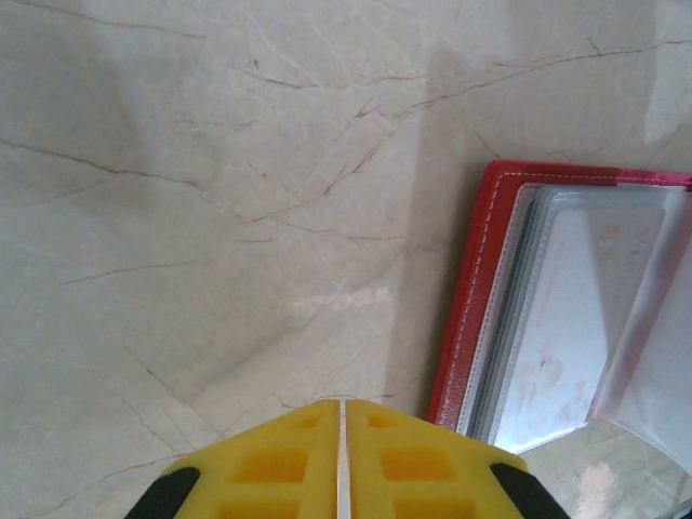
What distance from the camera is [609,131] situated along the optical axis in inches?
5.14

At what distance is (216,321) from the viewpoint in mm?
97

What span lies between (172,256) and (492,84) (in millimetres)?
87

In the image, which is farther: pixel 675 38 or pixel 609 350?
pixel 609 350

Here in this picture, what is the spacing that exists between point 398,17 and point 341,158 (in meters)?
0.032

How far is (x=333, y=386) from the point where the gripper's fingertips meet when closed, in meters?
0.025

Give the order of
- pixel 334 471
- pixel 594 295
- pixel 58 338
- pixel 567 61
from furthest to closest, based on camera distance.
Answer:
pixel 594 295
pixel 567 61
pixel 58 338
pixel 334 471

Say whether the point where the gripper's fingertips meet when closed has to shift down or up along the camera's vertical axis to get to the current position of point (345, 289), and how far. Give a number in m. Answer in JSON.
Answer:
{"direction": "up", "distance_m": 0.028}

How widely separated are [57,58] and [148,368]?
6.2 cm

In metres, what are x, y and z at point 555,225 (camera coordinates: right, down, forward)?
(0.058, -0.010, 0.115)

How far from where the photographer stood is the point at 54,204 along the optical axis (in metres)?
0.075

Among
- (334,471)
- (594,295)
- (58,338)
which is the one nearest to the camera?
(334,471)

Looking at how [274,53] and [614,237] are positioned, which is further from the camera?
[614,237]

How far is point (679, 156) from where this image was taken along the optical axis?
0.151 meters

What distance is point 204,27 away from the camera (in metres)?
0.076

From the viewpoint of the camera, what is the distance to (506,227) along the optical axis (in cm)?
11.3

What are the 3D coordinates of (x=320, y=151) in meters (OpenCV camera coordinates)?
(-0.004, -0.024, 0.093)

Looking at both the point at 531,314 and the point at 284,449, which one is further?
the point at 531,314

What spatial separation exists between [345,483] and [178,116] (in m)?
0.114

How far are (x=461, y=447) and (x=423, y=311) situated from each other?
0.057 m

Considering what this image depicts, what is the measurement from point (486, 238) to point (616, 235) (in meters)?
0.052

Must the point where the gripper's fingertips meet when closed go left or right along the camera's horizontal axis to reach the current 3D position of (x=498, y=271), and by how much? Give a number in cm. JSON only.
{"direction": "right", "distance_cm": 4.3}

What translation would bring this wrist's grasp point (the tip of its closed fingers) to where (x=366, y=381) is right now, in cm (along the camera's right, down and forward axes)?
(0.7, 0.0, 3.0)

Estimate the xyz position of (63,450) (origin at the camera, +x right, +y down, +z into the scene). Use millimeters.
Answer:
(-60, 41, 91)

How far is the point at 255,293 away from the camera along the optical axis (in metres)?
0.098

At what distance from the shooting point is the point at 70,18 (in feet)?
0.223

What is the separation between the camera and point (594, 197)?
119 mm
